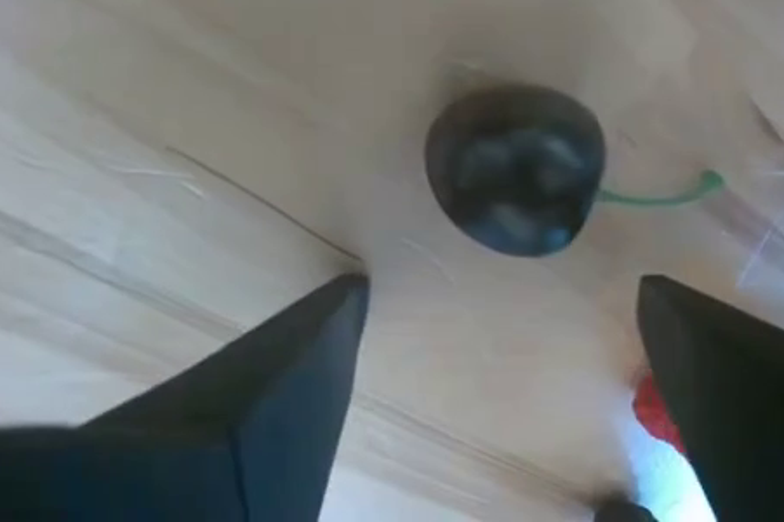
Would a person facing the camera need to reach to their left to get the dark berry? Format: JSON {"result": "yes"}
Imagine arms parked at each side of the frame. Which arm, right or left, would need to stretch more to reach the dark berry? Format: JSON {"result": "left"}
